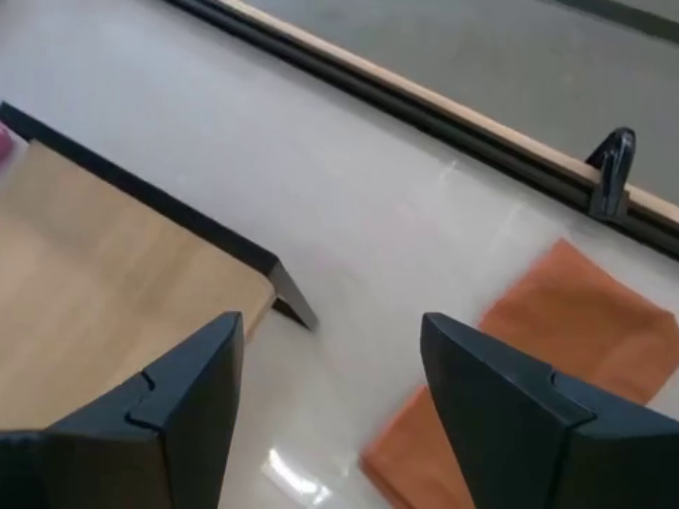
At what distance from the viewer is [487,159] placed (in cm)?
40.1

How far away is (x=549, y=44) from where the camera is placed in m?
1.411

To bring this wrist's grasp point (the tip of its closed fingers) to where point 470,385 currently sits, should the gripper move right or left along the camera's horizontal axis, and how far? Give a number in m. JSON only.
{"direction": "right", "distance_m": 0.023}

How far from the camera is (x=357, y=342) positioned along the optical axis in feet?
1.203

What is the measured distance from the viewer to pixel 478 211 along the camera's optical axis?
0.394 meters

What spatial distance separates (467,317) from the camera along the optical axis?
366 millimetres

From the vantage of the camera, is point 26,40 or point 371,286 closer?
point 371,286

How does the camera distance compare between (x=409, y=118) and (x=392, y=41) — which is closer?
(x=409, y=118)

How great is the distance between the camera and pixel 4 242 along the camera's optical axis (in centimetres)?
25.0

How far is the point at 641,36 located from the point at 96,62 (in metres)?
1.528

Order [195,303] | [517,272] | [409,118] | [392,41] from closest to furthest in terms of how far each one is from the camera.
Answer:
1. [195,303]
2. [517,272]
3. [409,118]
4. [392,41]

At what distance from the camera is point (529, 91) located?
136.8cm

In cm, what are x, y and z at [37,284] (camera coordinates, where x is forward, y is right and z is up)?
(24.3, -17.0, -1.7)

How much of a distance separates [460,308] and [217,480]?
0.312 metres

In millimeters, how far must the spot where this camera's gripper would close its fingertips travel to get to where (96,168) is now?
192

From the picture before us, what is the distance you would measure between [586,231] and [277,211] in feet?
0.832

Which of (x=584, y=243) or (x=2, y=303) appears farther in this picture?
(x=584, y=243)

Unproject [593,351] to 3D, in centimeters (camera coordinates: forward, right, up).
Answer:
(33.5, 17.7, -6.8)

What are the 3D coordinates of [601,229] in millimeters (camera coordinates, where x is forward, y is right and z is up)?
(379, 207, 20)

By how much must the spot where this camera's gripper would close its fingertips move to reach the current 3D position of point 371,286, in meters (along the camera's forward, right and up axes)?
(0.271, 0.024, -0.008)

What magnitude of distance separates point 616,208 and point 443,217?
12.4cm

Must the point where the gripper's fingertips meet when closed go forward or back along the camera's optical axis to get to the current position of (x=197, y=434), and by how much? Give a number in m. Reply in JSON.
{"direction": "back", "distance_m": 0.045}

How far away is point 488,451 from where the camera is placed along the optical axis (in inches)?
3.26

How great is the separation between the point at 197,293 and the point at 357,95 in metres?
0.277

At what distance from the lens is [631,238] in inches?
14.77

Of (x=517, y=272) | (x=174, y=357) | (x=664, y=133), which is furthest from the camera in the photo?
(x=664, y=133)

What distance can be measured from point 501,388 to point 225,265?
0.184 metres
